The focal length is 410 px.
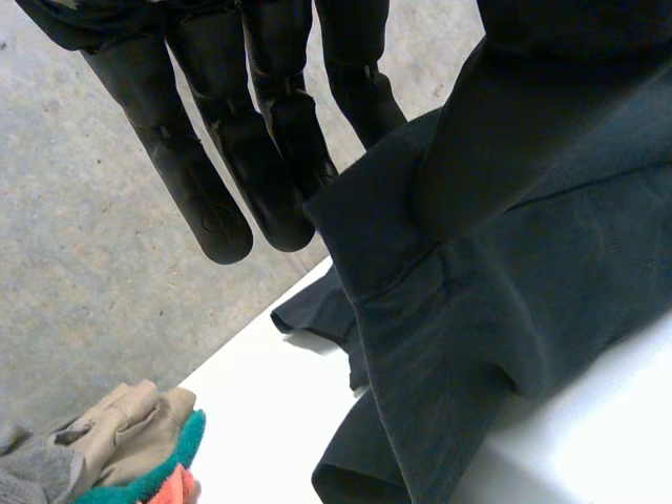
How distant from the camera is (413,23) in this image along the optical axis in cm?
75.3

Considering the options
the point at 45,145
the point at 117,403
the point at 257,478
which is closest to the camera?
the point at 257,478

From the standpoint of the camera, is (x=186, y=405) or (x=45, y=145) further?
(x=45, y=145)

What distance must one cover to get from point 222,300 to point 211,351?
0.079 m

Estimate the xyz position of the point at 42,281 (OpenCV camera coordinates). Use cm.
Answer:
(-39.2, 3.5, 54.4)

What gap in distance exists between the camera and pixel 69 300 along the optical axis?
1.829 ft

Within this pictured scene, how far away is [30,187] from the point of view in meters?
0.534

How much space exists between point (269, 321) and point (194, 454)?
23.5 cm

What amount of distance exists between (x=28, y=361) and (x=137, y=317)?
0.140m

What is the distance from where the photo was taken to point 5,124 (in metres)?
0.521

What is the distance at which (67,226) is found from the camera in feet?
1.813

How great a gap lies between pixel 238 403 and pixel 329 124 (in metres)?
0.469

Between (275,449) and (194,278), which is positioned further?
(194,278)

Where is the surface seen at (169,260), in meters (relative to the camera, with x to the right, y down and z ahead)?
(-0.247, 0.008, 0.606)

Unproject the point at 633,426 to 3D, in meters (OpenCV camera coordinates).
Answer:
(0.140, 0.081, 0.193)

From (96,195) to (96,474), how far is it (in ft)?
1.226

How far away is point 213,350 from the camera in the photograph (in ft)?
2.091

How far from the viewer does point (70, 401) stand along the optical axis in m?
0.564

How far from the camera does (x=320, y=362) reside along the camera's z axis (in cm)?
40.1

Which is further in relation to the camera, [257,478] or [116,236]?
[116,236]

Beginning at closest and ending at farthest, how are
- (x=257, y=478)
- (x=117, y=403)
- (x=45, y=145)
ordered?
(x=257, y=478)
(x=117, y=403)
(x=45, y=145)

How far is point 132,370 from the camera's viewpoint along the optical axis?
593 mm

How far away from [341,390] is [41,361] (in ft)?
1.482
